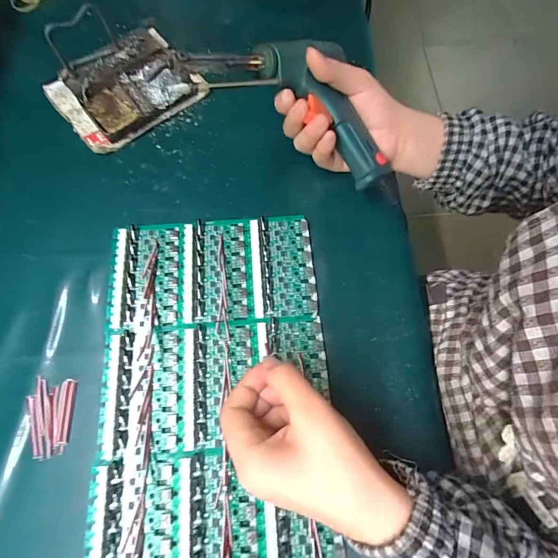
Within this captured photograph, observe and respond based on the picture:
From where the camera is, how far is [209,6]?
1.406 ft

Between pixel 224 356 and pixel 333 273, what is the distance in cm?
12.5

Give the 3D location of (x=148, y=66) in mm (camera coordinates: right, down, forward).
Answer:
(-147, -240, 381)

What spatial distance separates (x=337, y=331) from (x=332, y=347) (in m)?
0.015

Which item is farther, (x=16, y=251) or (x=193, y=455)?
(x=16, y=251)

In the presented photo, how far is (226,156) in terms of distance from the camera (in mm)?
361

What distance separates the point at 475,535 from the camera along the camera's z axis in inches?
7.29

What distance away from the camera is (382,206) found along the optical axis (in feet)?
1.085

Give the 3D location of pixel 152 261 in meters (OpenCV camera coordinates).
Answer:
(-0.120, -0.016, 0.319)

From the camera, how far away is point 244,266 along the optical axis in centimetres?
32.0

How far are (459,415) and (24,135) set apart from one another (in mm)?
518

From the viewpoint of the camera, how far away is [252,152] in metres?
0.362

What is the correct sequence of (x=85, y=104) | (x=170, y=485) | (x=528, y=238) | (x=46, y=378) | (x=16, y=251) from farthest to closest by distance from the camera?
(x=85, y=104) → (x=16, y=251) → (x=46, y=378) → (x=170, y=485) → (x=528, y=238)

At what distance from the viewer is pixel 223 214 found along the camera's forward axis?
0.341 m

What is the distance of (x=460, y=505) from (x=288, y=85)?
1.082 feet

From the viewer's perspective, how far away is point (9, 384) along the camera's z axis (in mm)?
287

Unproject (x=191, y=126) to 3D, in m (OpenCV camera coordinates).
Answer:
(-0.097, -0.168, 0.374)

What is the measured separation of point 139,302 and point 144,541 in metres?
0.183

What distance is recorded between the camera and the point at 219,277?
0.315 meters

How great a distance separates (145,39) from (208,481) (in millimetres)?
452

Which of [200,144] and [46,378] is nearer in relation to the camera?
[46,378]

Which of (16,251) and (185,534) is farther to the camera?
(16,251)

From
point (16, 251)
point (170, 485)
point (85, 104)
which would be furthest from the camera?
point (85, 104)
